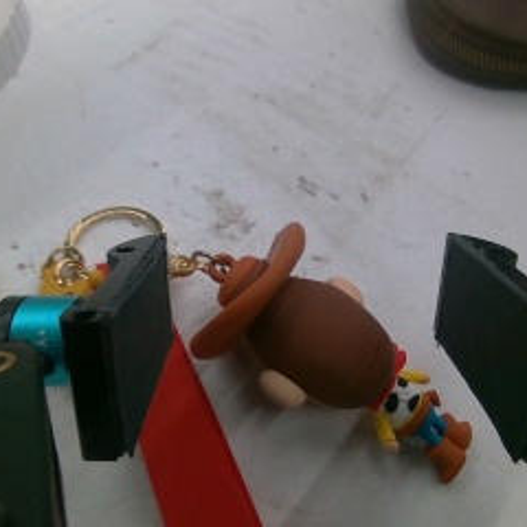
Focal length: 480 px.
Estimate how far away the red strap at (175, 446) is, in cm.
11.1
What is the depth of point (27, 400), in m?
0.058
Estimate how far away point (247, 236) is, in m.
0.153
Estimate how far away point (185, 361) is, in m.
0.125
